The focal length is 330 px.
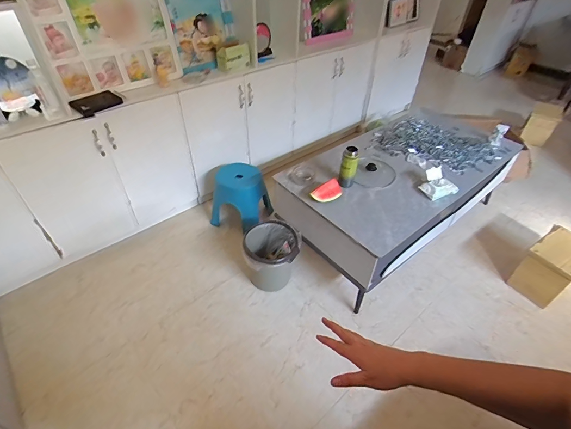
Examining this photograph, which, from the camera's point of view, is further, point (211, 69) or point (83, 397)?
point (211, 69)

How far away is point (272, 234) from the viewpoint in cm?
170.0

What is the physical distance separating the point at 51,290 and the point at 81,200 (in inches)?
19.06

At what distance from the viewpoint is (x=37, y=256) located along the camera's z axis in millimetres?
1656

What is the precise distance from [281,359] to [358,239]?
0.661m

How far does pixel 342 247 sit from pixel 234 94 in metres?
1.122

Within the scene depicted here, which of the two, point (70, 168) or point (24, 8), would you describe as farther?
point (70, 168)

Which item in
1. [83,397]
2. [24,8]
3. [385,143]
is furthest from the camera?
[385,143]

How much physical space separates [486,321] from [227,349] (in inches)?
50.38

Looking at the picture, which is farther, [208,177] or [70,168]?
[208,177]

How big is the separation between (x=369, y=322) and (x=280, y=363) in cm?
48.2

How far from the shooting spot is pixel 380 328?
5.004 ft

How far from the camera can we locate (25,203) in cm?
148.7

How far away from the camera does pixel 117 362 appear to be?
4.716 ft

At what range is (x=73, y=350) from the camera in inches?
56.63

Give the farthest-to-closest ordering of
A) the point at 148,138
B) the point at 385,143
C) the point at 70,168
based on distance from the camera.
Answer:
1. the point at 385,143
2. the point at 148,138
3. the point at 70,168

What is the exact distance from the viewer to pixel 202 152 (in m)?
2.021

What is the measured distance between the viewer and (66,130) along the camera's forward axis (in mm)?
1468

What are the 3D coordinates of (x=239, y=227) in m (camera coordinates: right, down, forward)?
(-0.283, 0.078, 1.997)

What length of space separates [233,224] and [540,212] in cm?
201.0

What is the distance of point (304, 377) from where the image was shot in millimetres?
1492

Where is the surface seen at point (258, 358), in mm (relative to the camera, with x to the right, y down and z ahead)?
(-122, 654, 1490)

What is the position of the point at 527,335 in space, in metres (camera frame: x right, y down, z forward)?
(1.186, 0.594, 1.608)
